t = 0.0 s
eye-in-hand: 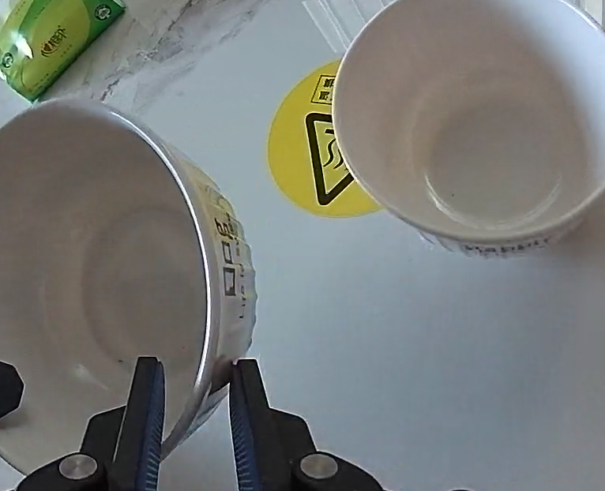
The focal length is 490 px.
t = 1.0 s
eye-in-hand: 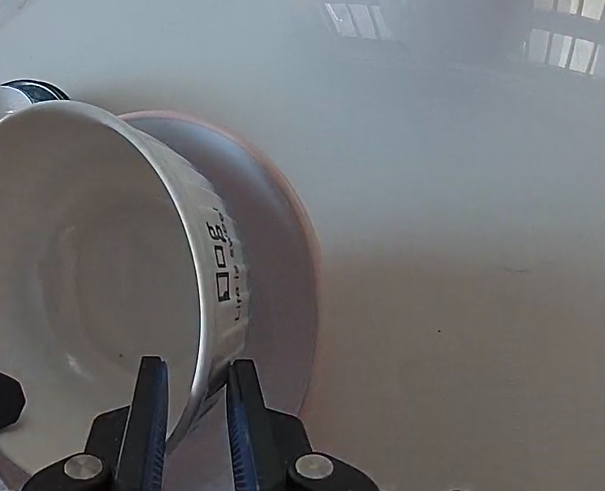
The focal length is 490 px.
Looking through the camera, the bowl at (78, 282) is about 6.7in away.
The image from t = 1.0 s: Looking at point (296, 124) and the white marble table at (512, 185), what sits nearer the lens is the white marble table at (512, 185).
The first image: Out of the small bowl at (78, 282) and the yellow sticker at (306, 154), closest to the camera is the small bowl.
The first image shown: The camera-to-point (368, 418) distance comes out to 7.7in.
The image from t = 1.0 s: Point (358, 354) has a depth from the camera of 7.7in.
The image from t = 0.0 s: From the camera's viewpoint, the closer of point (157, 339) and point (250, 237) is point (157, 339).
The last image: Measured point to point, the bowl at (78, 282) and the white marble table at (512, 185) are 7.2in apart.
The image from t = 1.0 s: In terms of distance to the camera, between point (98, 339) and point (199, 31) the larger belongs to point (199, 31).
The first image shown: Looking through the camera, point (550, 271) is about 7.2in away.
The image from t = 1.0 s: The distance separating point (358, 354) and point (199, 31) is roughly 8.2in.
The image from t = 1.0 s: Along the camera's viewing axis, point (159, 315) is 6.5in out.
